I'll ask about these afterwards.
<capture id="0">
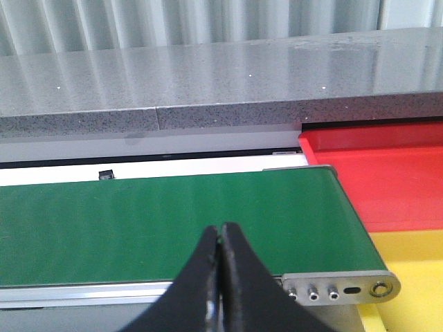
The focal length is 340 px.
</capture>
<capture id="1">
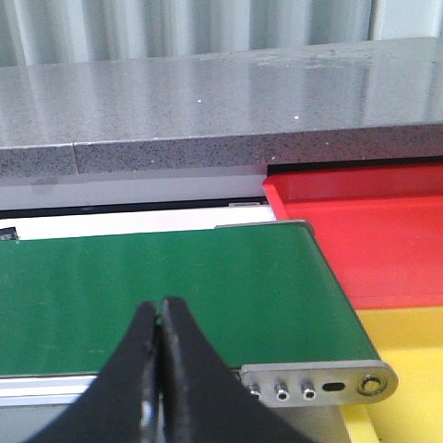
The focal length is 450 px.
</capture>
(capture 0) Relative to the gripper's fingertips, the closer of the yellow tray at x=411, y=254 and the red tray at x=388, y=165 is the yellow tray.
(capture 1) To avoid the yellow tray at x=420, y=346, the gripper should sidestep left.
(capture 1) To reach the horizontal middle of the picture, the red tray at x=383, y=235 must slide left.
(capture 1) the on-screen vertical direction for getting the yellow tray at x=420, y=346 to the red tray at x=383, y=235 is up
